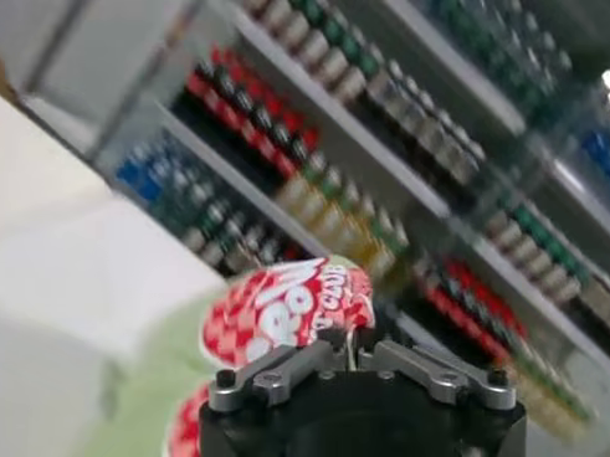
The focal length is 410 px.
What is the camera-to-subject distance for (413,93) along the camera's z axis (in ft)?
4.06

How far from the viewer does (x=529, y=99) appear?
1.24 m

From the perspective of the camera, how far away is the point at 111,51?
184.1cm

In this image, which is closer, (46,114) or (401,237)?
(401,237)

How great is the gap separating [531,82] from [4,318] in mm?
1390

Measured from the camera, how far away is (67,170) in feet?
1.72

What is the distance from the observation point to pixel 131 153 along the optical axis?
51.86 inches

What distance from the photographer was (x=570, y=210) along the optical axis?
1.48 meters

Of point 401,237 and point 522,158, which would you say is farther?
point 401,237

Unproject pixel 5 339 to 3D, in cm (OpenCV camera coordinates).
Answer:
(-22.8, 8.5, 31.8)

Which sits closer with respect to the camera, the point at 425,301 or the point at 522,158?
the point at 522,158

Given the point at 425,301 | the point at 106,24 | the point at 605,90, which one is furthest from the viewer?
the point at 106,24

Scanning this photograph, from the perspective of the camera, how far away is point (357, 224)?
51.87 inches

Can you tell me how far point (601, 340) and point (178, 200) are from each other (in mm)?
1548

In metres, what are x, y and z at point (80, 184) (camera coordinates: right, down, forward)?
(-0.278, -0.054, 0.519)

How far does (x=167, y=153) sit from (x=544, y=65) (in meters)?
1.24

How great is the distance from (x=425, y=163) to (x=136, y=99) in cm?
88.6

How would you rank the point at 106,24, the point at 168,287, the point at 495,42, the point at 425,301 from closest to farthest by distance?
the point at 168,287 < the point at 495,42 < the point at 425,301 < the point at 106,24

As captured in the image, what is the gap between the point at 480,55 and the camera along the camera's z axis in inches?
48.21

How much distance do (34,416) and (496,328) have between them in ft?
4.61

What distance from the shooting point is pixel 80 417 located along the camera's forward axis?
311 mm

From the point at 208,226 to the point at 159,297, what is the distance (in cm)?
88.5

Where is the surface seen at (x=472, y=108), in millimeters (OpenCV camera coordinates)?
(584, -416, 1402)
